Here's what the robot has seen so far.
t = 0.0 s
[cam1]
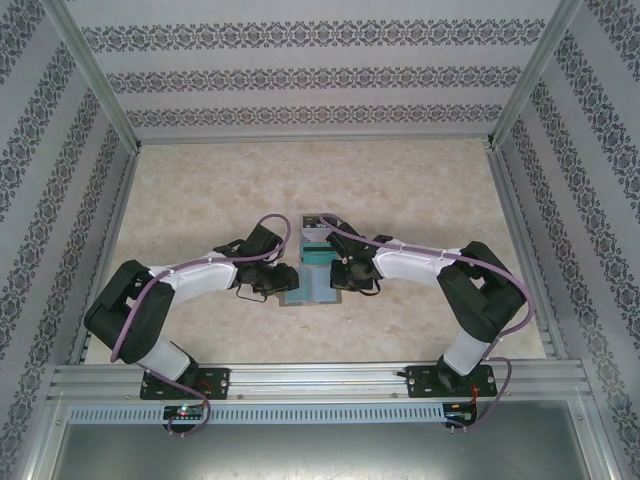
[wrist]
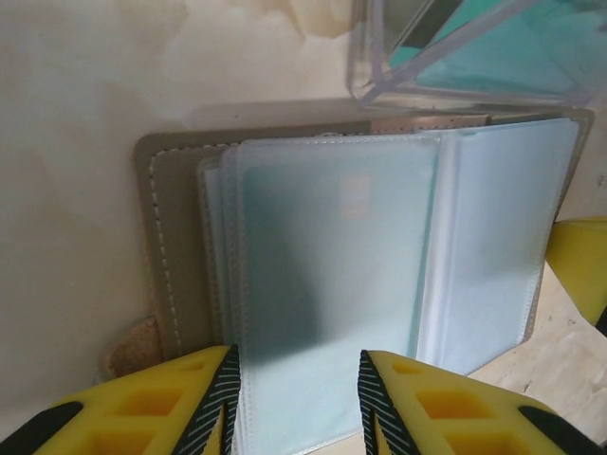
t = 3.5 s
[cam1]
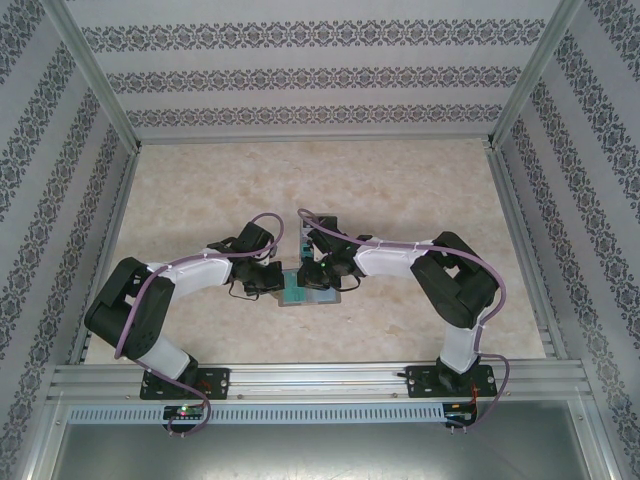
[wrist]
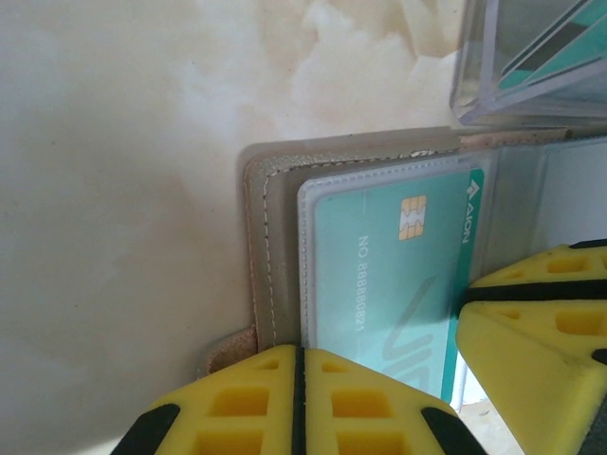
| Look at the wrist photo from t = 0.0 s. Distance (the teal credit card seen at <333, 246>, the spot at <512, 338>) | 0.110 m |
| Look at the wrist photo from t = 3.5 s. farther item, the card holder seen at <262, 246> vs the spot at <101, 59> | the card holder seen at <262, 246> |
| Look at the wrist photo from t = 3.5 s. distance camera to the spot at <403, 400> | 0.066 m |
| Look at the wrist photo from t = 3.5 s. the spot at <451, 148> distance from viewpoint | 0.098 m |
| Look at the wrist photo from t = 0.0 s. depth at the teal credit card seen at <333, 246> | 0.097 m |
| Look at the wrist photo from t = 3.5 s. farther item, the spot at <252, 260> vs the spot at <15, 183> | the spot at <252, 260> |
